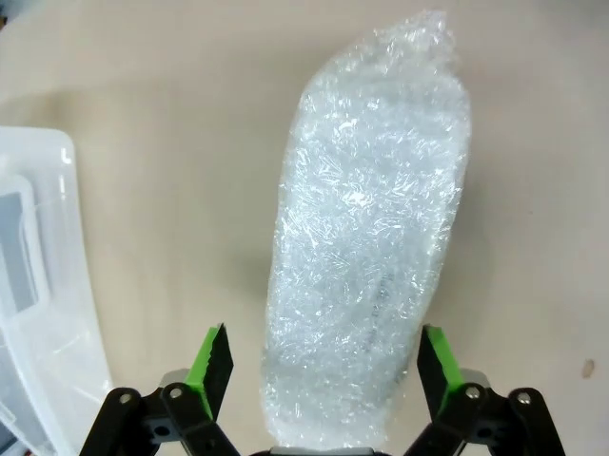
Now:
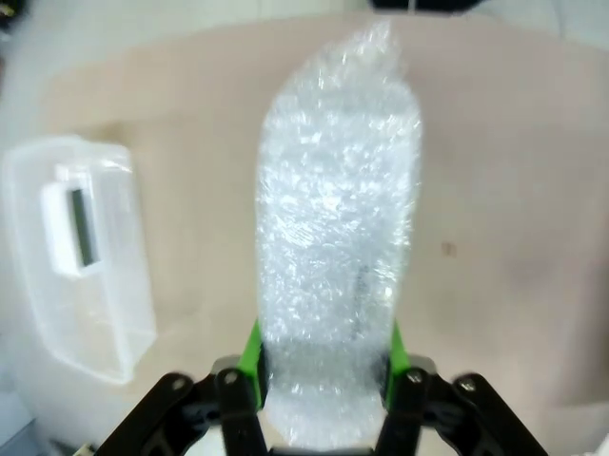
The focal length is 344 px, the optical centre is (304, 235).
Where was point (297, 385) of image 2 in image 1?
moved
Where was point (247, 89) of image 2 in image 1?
[290, 36]
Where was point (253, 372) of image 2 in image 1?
on the gripper
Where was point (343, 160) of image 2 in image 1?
moved
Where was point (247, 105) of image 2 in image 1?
[287, 69]
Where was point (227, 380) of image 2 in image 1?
on the gripper
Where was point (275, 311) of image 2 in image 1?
moved
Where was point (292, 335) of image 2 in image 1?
moved
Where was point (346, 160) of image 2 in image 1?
moved
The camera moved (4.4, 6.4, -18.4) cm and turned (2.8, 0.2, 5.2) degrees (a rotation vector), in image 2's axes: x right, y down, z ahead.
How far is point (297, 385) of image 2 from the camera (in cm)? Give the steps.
Same point in image 1: it moved, so can't triangulate
Depth by eye ≈ 12.4 cm
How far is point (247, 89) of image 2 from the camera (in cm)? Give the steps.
Same point in image 1: (290, 36)
Lens distortion: too large to triangulate
Depth by eye ≈ 34.3 cm
